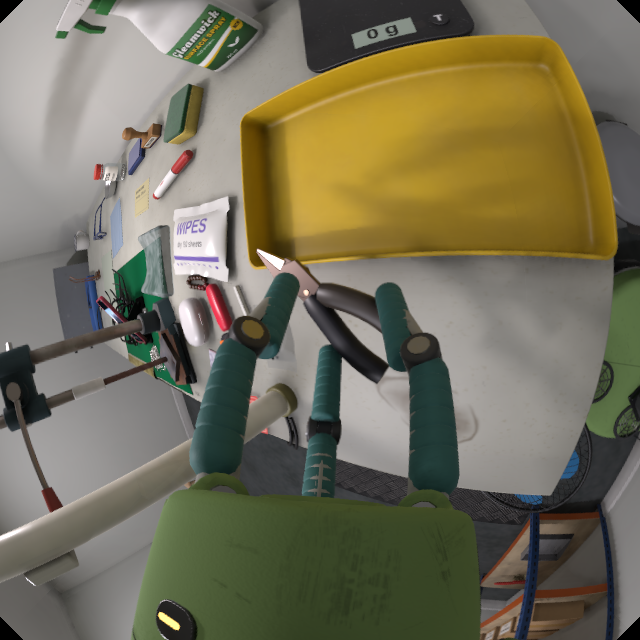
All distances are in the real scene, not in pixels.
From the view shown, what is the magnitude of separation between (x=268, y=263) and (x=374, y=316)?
3.06 inches

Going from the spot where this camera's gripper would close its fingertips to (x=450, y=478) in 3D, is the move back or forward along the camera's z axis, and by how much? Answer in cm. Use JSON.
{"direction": "back", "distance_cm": 8.0}

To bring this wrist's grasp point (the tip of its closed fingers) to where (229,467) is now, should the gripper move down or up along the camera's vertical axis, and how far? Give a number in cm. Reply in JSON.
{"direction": "down", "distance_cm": 3.2}

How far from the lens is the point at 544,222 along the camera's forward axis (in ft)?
0.43

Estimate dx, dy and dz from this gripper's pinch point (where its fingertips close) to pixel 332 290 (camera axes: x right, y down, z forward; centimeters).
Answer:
(0.0, -1.9, 1.1)

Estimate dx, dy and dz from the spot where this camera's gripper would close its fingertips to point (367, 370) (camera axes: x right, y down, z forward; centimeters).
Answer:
(1.9, 2.5, 1.0)

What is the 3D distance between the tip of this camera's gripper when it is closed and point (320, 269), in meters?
0.13

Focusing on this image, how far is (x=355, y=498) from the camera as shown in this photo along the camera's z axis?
1.36m

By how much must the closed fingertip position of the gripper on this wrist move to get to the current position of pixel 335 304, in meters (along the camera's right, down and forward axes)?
(0.001, -0.011, 0.011)

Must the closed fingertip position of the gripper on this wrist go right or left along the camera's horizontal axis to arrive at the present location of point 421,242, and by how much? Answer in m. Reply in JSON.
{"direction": "right", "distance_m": 0.072}

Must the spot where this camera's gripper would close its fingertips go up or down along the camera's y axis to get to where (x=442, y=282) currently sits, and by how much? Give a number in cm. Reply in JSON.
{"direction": "up", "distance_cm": 3.2}

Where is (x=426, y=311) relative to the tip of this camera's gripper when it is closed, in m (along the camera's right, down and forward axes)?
(0.080, -0.010, 0.073)

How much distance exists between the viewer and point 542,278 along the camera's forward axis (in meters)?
0.14

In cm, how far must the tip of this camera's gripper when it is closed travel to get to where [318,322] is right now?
2.2

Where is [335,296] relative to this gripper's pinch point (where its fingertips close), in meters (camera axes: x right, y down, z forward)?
(0.001, -0.015, 0.010)

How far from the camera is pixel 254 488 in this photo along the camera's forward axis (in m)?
2.04

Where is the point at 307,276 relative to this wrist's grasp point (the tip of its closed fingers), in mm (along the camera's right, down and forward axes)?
(-14, -28, 18)

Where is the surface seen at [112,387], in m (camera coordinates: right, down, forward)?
(-1.781, 0.579, 1.714)

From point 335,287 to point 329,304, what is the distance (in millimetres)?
10
